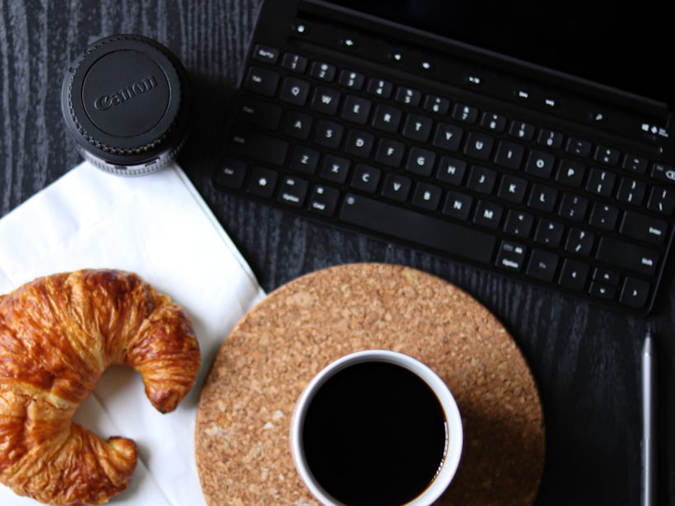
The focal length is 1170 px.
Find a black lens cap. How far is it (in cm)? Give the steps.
Pixel: (127, 104)
Opposite edges: (115, 35), (140, 174)
Size in pixels = √((140 - 115)² + (174 - 35)²) = 141 px
True size ≈ 7.2 cm
Depth = focal length × true size / size in pixels = 1170 × 7.2 / 141 = 59.7 cm
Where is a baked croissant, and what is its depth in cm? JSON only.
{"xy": [64, 373], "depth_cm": 59.8}
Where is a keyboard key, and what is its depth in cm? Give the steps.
Pixel: (417, 228)
Opposite edges: (341, 205), (492, 250)
Size in pixels = √((492 - 341)² + (250 - 205)²) = 158 px
True size ≈ 8.4 cm
Depth = focal length × true size / size in pixels = 1170 × 8.4 / 158 = 62.2 cm
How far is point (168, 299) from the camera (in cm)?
62.1
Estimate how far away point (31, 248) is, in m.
0.629
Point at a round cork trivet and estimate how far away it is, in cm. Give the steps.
Pixel: (270, 402)
Opposite edges: (195, 427), (543, 442)
Size in pixels = √((543 - 195)² + (442 - 427)²) = 348 px
True size ≈ 18.7 cm
Depth = focal length × true size / size in pixels = 1170 × 18.7 / 348 = 62.9 cm
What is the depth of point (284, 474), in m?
0.627
